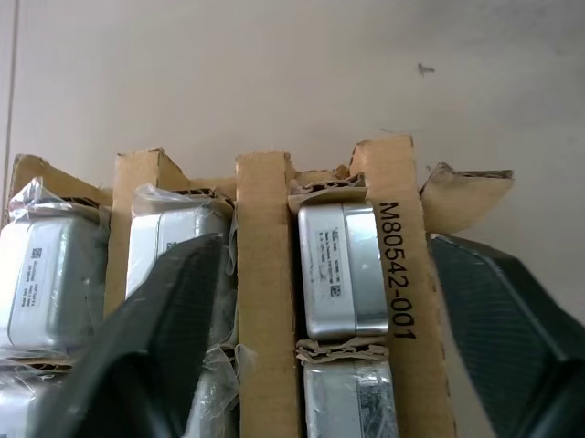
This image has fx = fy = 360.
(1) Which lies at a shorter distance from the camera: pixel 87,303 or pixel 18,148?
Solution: pixel 87,303
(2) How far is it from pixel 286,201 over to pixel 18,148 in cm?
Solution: 13.4
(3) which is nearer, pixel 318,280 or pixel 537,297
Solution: pixel 537,297
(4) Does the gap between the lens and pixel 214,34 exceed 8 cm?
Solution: Yes.
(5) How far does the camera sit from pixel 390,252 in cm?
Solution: 11.6
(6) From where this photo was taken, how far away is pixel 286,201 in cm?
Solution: 12.3
